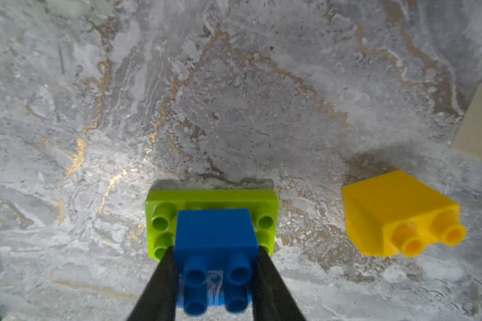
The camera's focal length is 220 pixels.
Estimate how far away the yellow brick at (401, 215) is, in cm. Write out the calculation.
Actual size ≈ 3.8 cm
Opposite edges: (390, 172), (413, 256)
Apparent size = sqrt((413 - 390)^2 + (256 - 172)^2) = 87 px
Distance from the camera = focal length * actual size / apparent size = 220 * 3.8 / 87 = 9.6 cm
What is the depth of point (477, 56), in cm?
10.0
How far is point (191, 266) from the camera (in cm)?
7.9
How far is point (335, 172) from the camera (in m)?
0.114
